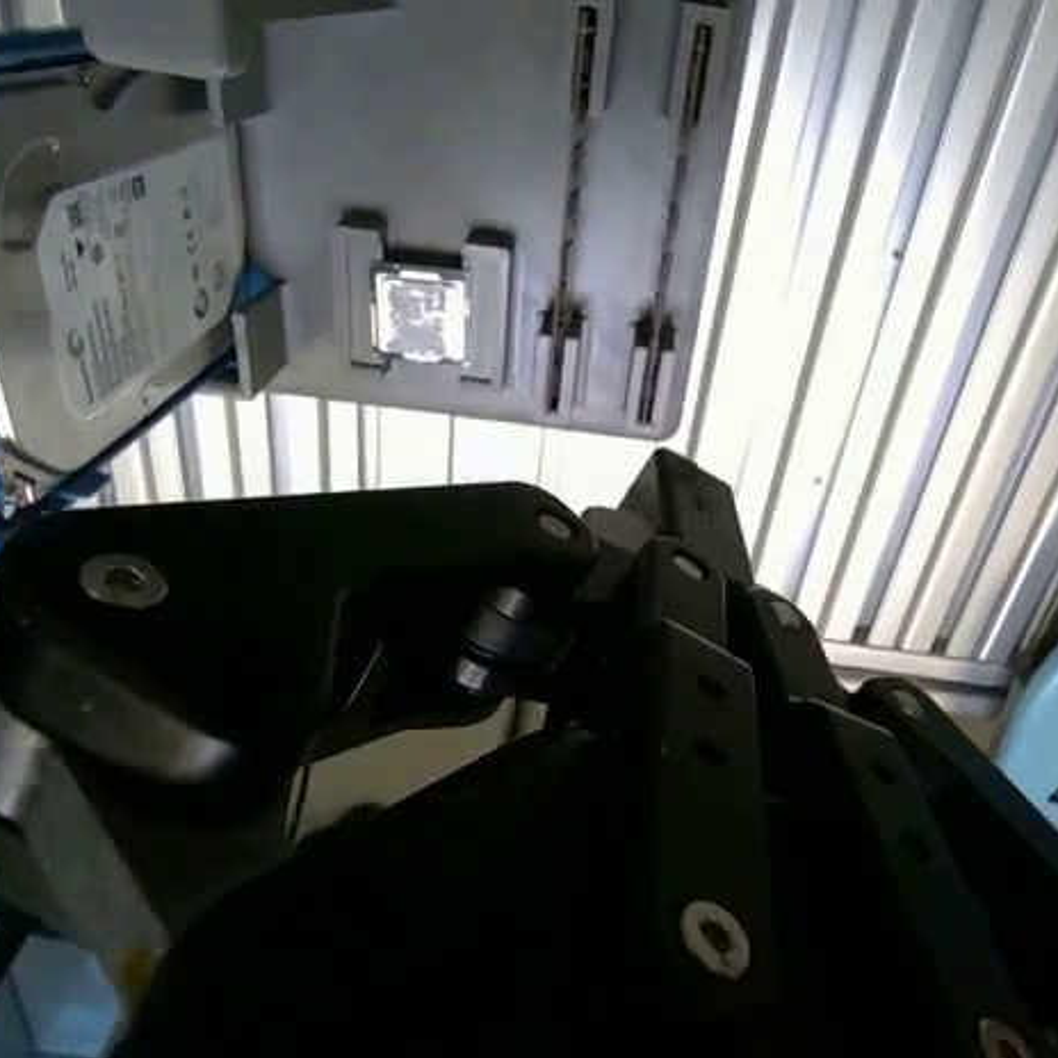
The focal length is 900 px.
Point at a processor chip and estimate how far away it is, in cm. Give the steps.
Position in the image: (420, 306)
Endpoints: (374, 312), (465, 316)
Size in the image = √((465 − 374)² + (316 − 312)²) = 91 px
Actual size ≈ 3.4 cm
Distance = focal length × actual size ÷ size in the image = 900 × 3.4 ÷ 91 = 33.6 cm
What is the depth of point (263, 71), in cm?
29.8
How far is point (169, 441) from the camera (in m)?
0.388
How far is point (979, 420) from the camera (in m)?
0.372
